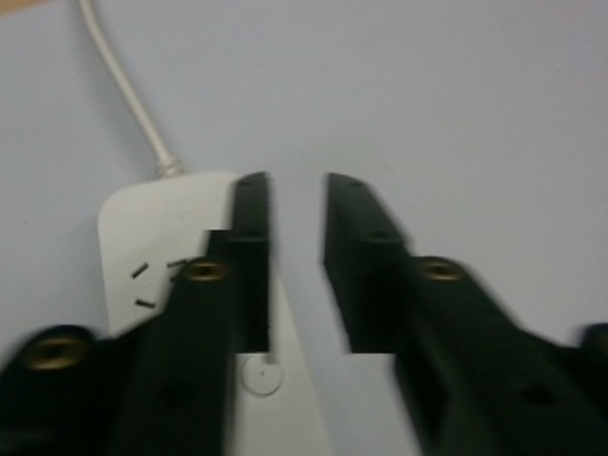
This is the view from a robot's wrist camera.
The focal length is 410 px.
the surface at (90, 301) distance from lens:
17 centimetres
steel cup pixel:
can't see any steel cup
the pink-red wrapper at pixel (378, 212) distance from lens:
pink-red wrapper not found
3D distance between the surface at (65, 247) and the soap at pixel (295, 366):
soap not visible
strip (x, y):
(158, 236)
